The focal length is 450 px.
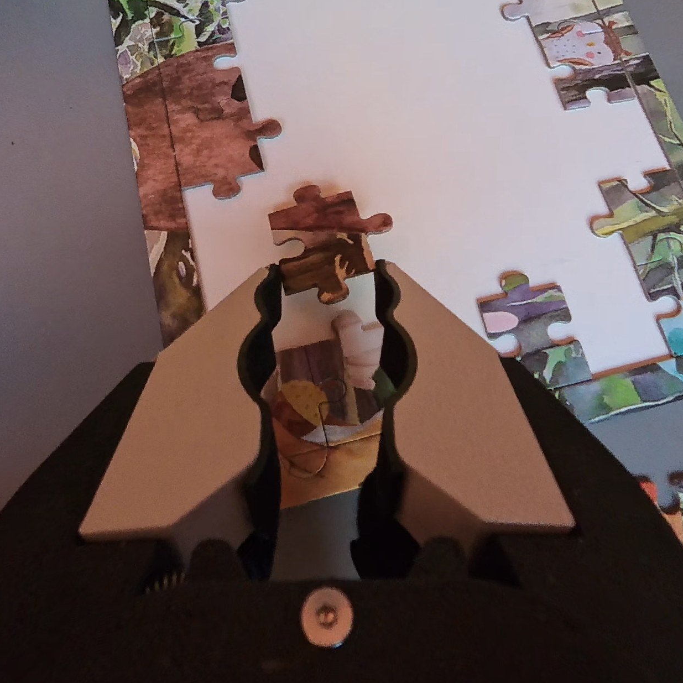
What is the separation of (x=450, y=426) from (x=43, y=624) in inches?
2.49

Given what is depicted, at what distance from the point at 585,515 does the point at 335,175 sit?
137 millimetres

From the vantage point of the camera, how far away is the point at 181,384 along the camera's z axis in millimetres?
88

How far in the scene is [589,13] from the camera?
7.22 inches

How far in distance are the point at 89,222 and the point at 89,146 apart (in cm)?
3.2

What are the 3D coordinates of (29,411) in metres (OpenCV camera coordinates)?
(-0.103, 0.022, 0.147)

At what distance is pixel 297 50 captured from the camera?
0.571 ft

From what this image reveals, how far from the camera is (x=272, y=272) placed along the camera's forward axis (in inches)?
4.98

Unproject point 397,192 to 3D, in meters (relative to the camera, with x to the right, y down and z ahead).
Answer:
(0.021, -0.057, 0.165)

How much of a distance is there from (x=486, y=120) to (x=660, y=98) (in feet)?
0.243

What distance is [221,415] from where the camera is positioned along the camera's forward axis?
82 mm

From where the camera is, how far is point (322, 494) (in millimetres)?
146

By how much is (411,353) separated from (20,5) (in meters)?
0.219

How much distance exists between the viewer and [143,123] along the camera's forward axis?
0.166m

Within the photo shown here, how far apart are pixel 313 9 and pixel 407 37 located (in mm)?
42

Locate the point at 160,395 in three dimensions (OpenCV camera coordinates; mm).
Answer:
(-35, 10, 86)

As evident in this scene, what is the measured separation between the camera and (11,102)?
0.165 metres

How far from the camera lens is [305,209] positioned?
15.8cm
